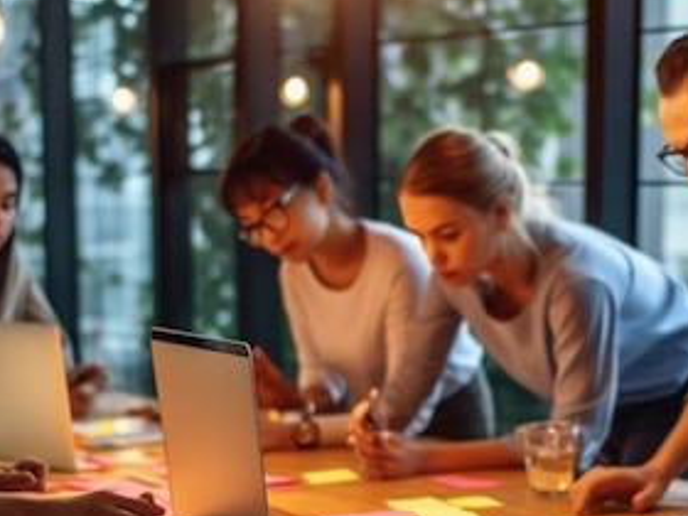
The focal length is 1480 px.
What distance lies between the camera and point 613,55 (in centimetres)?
392

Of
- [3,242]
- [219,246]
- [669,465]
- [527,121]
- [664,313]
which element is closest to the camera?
[669,465]

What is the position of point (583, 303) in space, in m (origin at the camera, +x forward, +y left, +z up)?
(2.68, -0.44, -0.08)

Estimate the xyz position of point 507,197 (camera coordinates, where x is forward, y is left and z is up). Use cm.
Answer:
(276, -31, 11)

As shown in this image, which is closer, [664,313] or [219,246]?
[664,313]

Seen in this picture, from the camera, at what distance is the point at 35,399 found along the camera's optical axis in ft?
9.41

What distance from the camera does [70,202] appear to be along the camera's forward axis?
641 centimetres

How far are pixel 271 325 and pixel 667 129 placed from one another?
10.3ft

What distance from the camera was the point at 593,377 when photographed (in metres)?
2.62

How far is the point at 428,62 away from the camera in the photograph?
15.6 feet

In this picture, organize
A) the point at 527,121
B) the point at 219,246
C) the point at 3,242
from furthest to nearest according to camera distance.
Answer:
the point at 219,246 > the point at 527,121 > the point at 3,242

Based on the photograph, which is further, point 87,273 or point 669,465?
point 87,273

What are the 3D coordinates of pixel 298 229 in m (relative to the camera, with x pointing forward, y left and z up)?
(3.29, 0.10, 0.06)

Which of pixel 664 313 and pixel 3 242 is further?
pixel 3 242

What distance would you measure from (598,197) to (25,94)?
3.57 metres

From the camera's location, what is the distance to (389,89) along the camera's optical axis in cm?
484

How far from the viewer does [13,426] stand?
2.94 metres

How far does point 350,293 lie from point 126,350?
331cm

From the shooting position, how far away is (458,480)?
2.62 meters

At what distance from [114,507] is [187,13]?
389 cm

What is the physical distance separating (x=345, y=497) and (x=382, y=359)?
2.88 ft

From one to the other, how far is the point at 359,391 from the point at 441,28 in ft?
5.62

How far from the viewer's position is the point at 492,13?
4.59 meters
